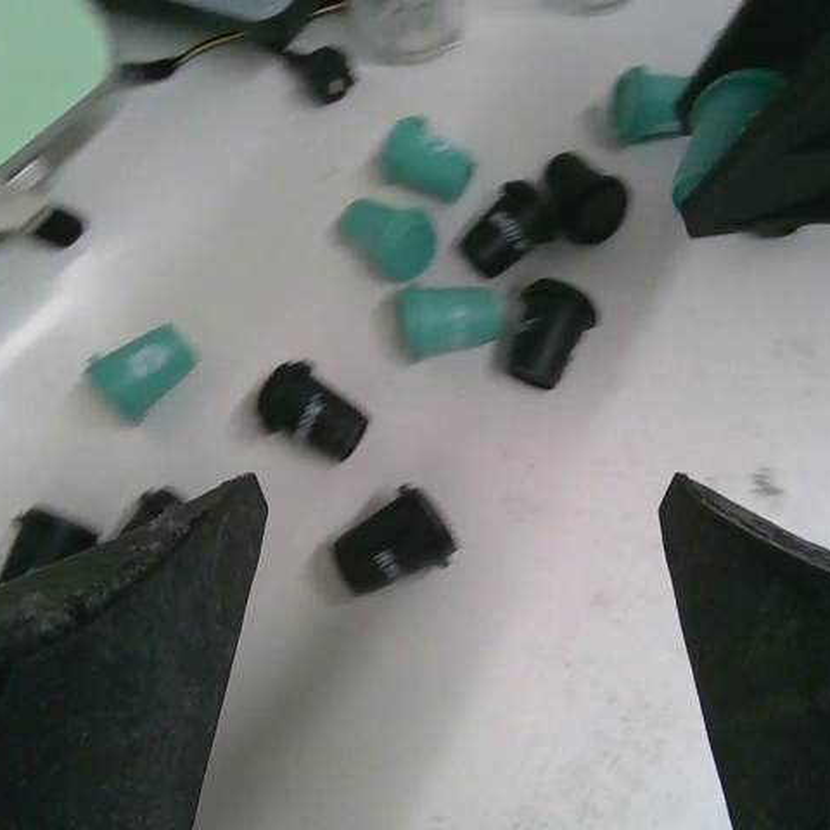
**How broad is the green cup at (134,376)? A rough figure will do.**
approximately 0.03m

**What is the longest measurement of the green cup at (134,376)? A rough figure will do.**
approximately 0.04m

